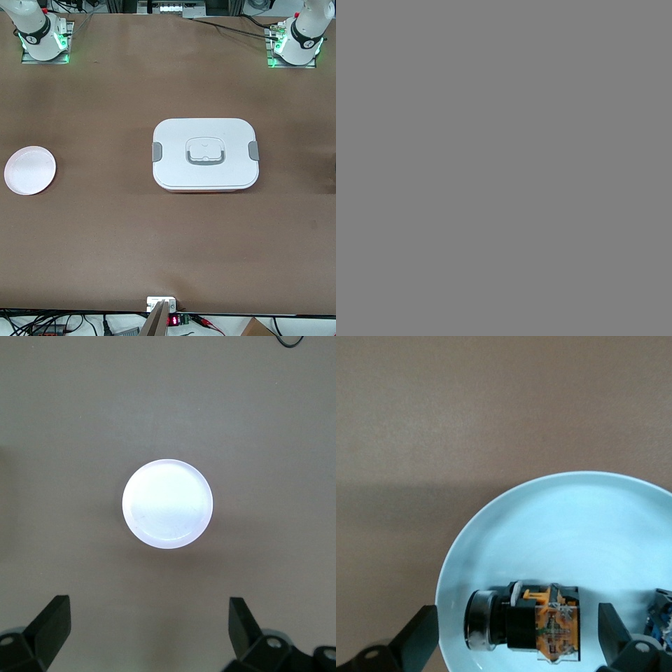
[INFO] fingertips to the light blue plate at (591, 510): right 4.4 cm, up 6.0 cm and forward 0.6 cm
